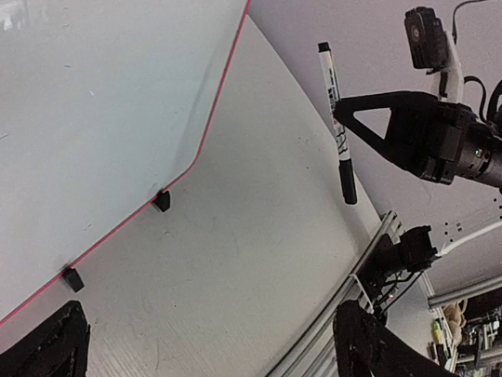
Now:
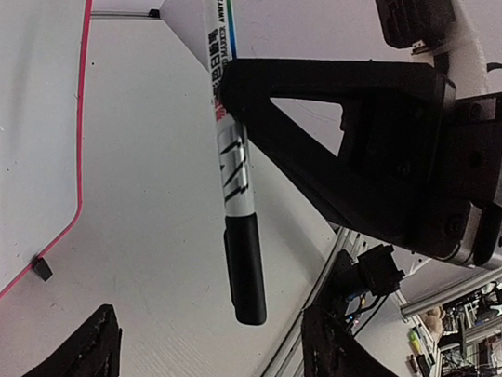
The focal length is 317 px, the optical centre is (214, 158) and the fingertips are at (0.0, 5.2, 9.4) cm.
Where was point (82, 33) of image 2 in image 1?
[238, 27]
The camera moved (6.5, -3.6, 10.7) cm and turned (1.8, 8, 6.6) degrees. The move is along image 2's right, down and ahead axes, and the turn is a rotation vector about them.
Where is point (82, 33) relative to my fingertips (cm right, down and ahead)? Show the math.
Same point in image 1: (238, 27)
Lens distortion: too large to triangulate
Depth by eye ≈ 21.1 cm
Right of the camera ≈ -9.9 cm
Down from the camera ≈ -9.4 cm
Offset = (right, down, depth) - fingertips = (-9.9, -9.4, 21.1) - (0.0, 5.2, 9.4) = (-9.9, -14.6, 11.7) cm
If I closed now, would that point be between the fingertips? no
